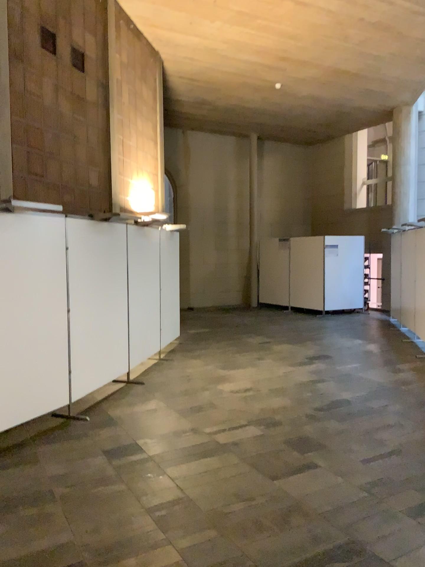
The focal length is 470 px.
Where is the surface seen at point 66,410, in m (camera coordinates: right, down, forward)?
(-1.39, 1.26, 4.49)

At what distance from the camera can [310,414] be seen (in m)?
4.41

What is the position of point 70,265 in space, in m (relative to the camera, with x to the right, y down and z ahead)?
(-1.37, -0.11, 4.57)

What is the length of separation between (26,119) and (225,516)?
3.73 meters

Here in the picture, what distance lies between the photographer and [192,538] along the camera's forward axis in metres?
2.59

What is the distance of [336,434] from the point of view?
3959 mm

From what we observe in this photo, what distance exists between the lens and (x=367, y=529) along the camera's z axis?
8.75ft

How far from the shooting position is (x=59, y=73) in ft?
16.0

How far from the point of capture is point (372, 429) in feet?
13.3

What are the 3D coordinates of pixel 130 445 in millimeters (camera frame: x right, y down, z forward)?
(-648, 1343, 3764)

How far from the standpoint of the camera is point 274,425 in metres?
4.16

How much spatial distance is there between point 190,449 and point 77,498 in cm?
97

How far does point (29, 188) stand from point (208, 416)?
2703 mm

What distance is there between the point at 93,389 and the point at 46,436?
40.0 inches

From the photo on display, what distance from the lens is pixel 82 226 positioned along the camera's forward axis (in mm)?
4738

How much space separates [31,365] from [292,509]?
8.23 ft

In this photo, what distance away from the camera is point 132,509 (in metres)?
2.86
